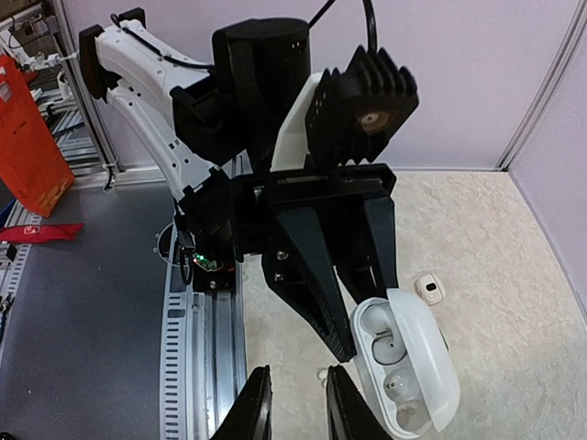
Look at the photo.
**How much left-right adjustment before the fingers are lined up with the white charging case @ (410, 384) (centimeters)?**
4.6 centimeters to the right.

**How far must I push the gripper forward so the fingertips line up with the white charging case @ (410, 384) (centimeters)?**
0.9 centimeters.

